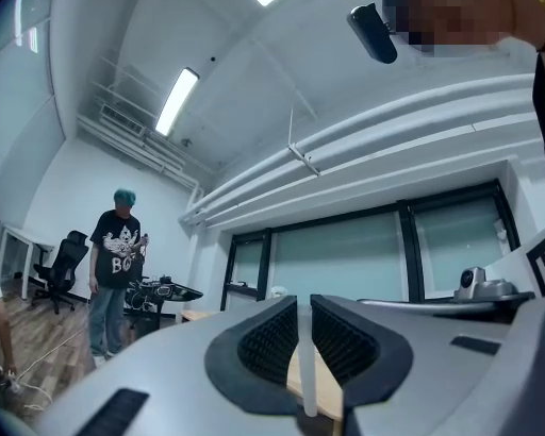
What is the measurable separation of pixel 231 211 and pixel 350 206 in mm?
1702

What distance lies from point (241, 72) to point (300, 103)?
866 mm

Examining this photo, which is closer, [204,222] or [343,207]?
[343,207]

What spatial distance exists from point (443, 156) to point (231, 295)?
10.188 ft

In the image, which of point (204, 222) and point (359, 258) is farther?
point (204, 222)

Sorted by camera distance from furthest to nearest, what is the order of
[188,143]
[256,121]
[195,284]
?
[195,284]
[188,143]
[256,121]

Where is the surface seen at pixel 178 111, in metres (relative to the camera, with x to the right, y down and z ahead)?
(-1.239, -1.321, 1.711)

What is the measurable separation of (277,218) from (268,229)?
40.1cm

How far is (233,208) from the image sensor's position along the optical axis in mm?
2356

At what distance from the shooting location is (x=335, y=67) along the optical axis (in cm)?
127.4

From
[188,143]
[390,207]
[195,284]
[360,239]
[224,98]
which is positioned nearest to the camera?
[390,207]

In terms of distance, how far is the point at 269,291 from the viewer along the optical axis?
1925 millimetres

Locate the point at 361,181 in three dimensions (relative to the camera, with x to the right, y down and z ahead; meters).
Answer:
(0.760, -0.320, 1.226)

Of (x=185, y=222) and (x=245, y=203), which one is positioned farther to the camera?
(x=185, y=222)

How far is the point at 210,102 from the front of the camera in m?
2.042

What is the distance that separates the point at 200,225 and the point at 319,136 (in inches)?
112.49

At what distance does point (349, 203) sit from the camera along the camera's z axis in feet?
4.291

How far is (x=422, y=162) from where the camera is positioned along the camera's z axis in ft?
2.848

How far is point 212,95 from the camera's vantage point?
1.929 metres

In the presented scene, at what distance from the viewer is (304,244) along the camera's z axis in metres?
1.804

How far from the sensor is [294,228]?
195.9 cm

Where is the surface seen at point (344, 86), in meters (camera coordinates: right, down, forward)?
(0.793, -1.575, 1.440)

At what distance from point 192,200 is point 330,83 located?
3027 millimetres
